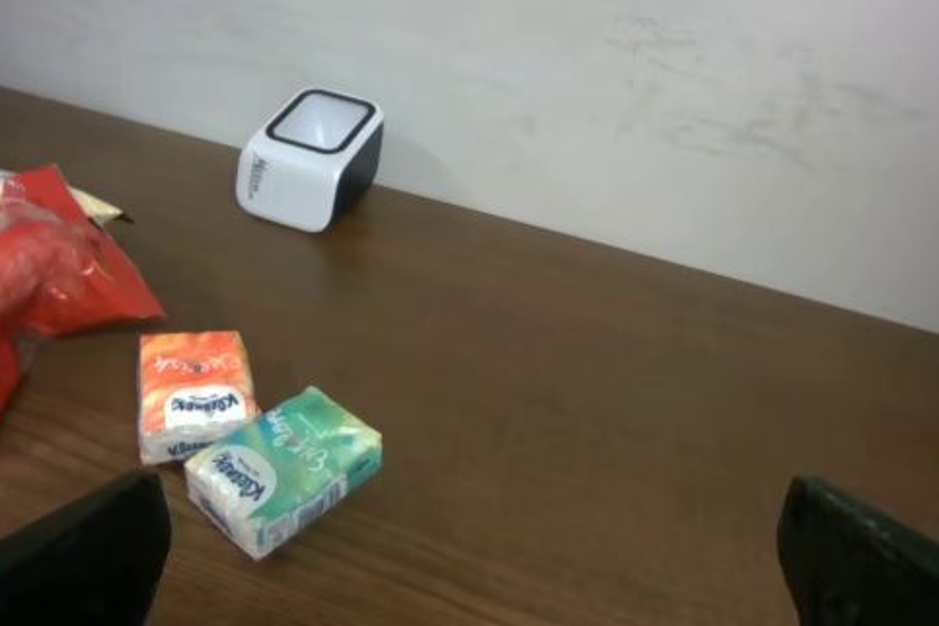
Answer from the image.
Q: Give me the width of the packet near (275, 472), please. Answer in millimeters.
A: 53 mm
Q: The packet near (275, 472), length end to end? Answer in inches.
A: 3.0 in
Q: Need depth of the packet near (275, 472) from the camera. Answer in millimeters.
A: 275 mm
